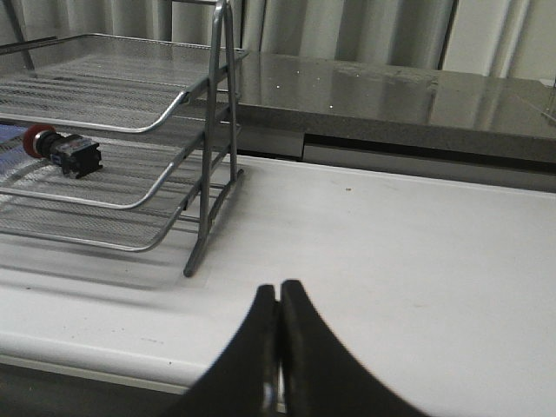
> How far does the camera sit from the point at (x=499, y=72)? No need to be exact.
Approximately 118 centimetres.
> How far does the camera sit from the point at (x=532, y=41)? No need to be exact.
Approximately 115 centimetres.
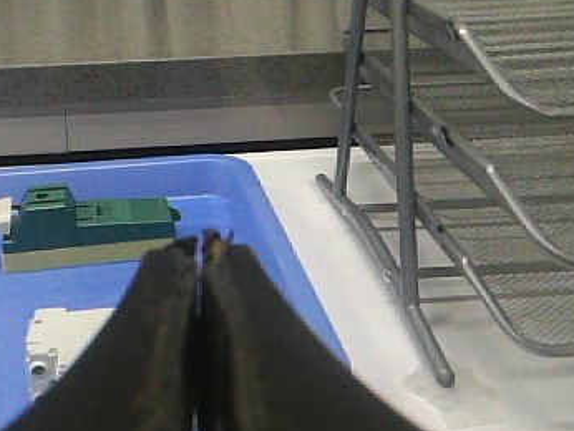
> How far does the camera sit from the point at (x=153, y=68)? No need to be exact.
Approximately 71 centimetres.
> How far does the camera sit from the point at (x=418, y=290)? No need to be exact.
Approximately 55 centimetres.
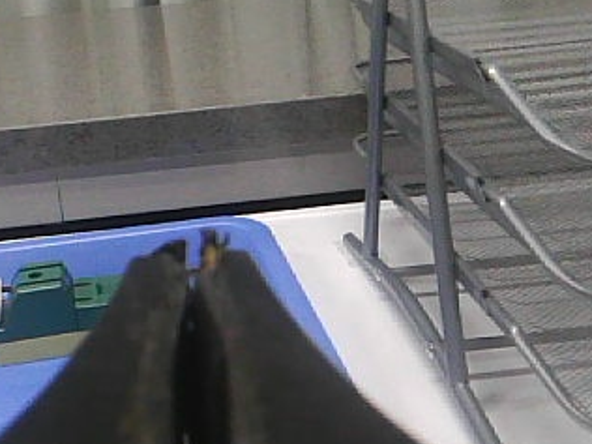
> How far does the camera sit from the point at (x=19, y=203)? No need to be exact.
Approximately 74 centimetres.
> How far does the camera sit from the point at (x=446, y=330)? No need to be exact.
Approximately 50 centimetres.
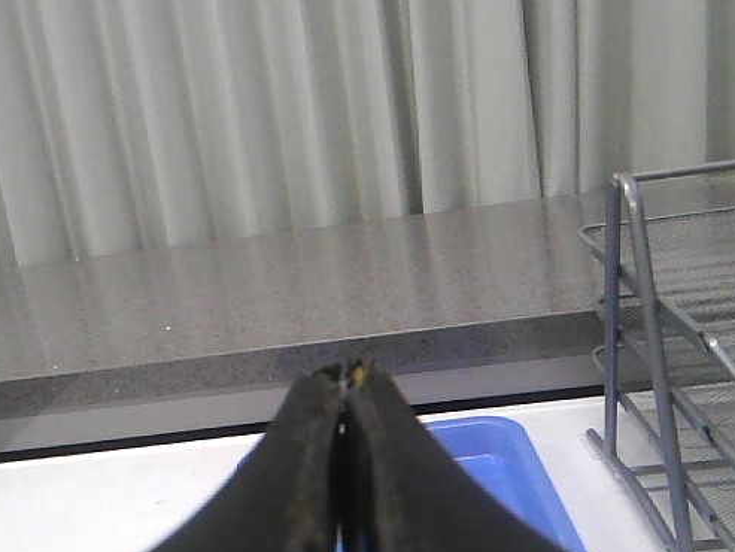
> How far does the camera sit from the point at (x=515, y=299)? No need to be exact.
Approximately 81 centimetres.
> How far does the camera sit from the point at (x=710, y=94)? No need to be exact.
Approximately 126 centimetres.
